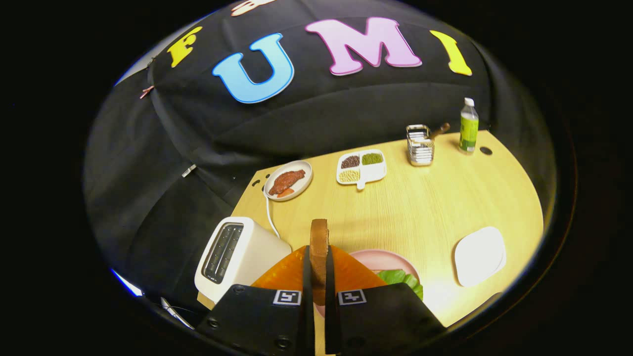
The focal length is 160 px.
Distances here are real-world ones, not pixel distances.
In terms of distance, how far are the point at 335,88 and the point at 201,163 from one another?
2.658ft

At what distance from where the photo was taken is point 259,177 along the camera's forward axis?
2.415 feet

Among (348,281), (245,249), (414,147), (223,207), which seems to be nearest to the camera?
(348,281)

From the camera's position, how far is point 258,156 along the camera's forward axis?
75.4 centimetres

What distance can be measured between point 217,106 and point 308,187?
1.965 feet

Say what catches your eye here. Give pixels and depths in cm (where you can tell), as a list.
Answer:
- table (425,198): 33.2 cm
- divided dish (361,167): 48.7 cm
- toaster (237,257): 19.7 cm
- wire rack (420,144)
- leafy greens (403,279): 20.9 cm
- green-label bottle (468,126)

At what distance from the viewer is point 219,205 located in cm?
82.5

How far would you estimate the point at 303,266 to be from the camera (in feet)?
0.334

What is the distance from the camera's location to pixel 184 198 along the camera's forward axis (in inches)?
24.80

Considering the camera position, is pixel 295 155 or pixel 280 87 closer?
pixel 280 87

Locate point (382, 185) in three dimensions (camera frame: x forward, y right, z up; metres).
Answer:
(0.417, 0.166, -0.003)

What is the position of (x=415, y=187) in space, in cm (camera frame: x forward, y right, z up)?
(36.8, 24.4, -0.7)

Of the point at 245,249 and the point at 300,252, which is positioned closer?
the point at 300,252

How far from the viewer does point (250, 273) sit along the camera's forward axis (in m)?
0.199

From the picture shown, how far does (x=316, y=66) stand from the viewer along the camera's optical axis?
41.2 centimetres

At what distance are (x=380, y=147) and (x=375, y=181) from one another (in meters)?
0.205

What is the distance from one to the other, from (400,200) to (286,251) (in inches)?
11.60

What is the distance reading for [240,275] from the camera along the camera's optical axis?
0.594ft
